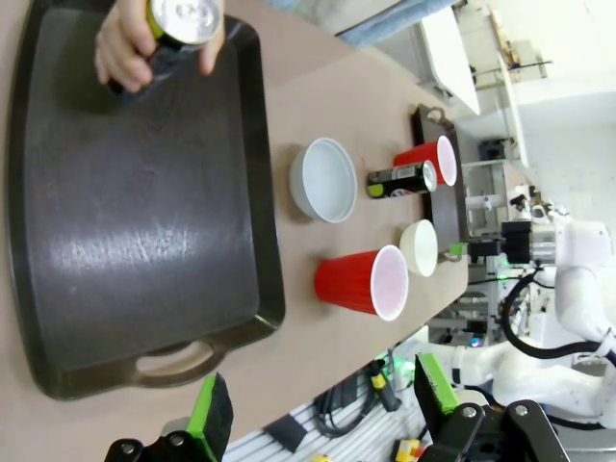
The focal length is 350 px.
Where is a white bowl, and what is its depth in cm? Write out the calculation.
Location: (323, 182)
Edge pixels: (323, 139), (323, 219)
Apparent size = 219 - 139 = 80 px
Physical size ≈ 11.2 cm
Depth = focal length × physical size / apparent size = 350 × 11.2 / 80 = 49.0 cm
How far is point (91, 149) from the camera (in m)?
0.274
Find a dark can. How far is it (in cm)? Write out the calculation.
Location: (397, 182)
Edge pixels: (398, 166), (404, 194)
Apparent size = √((404 - 398)² + (194 - 166)²) = 29 px
Physical size ≈ 4.8 cm
Depth = focal length × physical size / apparent size = 350 × 4.8 / 29 = 57.9 cm
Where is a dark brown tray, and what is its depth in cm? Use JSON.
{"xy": [144, 243], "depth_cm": 31.5}
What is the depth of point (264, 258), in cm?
40.9
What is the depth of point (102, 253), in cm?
28.1
